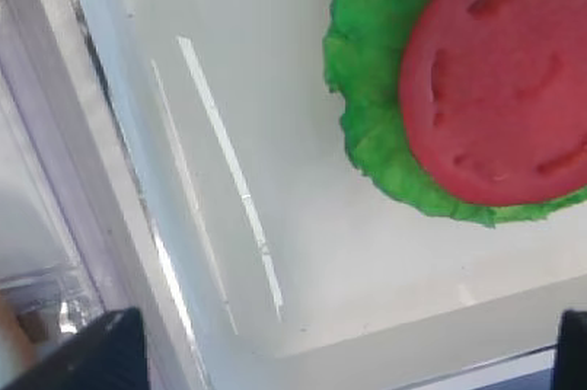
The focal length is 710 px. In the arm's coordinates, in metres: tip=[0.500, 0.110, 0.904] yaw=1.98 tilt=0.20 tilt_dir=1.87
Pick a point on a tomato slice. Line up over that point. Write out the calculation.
Tomato slice: pixel (535, 53)
Spot straight below the gripper: (272, 121)
Error right in the image ≈ 0.072 m
Error up in the image ≈ 0.025 m
Image right, in the arm's axes = (cos(yaw), sin(yaw)) = (cos(1.98), sin(1.98)) = (-0.398, 0.917)
Image up, in the arm's axes = (-sin(yaw), cos(yaw)) = (-0.917, -0.398)
Move = error right × image right + error up × image up = 0.072 × (-0.398, 0.917) + 0.025 × (-0.917, -0.398) = (-0.052, 0.056) m
New position = tip + move = (0.500, 0.110) + (-0.052, 0.056) = (0.448, 0.166) m
Length of the move = √((-0.052)² + 0.056²) = 0.076 m
Lined up already (within 0.02 m)? 0.076 ≥ 0.02, so no
